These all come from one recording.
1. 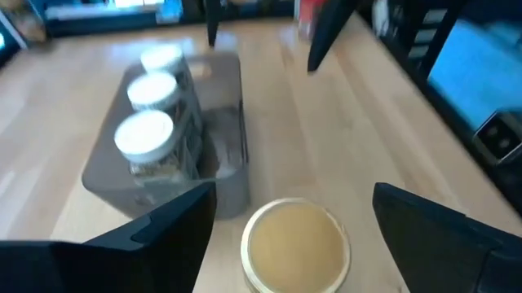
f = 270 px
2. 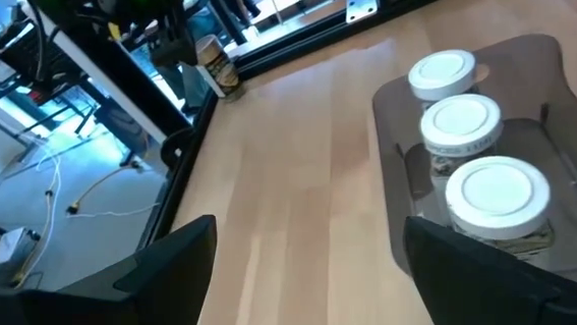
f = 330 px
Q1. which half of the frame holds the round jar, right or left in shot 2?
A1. right

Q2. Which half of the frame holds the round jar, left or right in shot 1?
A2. left

